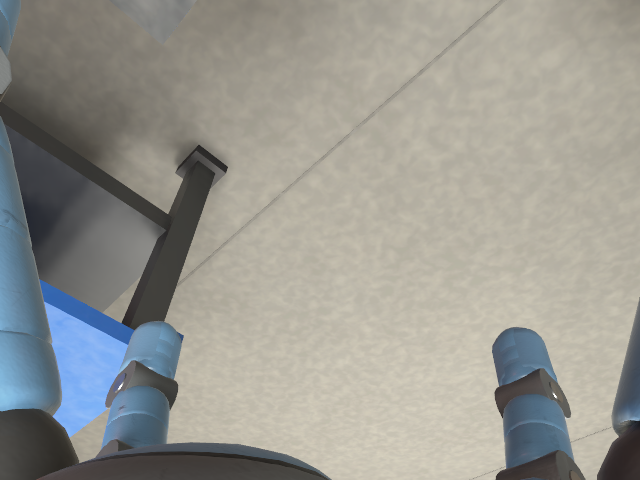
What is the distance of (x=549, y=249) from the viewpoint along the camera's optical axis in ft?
6.205

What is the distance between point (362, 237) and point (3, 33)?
1804 millimetres

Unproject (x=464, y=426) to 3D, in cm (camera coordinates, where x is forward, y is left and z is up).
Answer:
(269.4, -76.8, -99.2)

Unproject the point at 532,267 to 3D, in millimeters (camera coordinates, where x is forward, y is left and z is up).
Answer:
(1952, -819, -106)

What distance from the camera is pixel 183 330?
2.254 meters

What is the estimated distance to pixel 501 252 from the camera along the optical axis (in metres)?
1.908

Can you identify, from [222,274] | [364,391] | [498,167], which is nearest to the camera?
[498,167]

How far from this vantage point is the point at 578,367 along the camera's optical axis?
2342mm

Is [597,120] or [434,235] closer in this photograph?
[597,120]

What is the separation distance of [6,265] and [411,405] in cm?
270.4

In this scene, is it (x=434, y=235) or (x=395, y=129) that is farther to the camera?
(x=434, y=235)

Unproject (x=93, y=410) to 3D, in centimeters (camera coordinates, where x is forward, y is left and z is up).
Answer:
(121.2, 54.2, -40.8)

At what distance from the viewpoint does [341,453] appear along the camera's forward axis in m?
2.917

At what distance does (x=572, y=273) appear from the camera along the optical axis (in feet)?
6.449

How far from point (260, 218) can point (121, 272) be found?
1.742 feet

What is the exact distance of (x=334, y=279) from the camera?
2.024 metres

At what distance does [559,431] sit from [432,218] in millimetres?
1683

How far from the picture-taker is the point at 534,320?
214.5 centimetres

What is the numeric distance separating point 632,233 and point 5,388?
6.971ft

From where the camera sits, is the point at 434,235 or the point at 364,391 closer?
the point at 434,235

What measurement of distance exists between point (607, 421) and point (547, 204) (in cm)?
153.7

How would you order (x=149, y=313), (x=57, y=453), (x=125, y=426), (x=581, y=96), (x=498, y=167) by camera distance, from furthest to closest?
(x=498, y=167), (x=581, y=96), (x=149, y=313), (x=125, y=426), (x=57, y=453)

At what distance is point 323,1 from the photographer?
1359mm
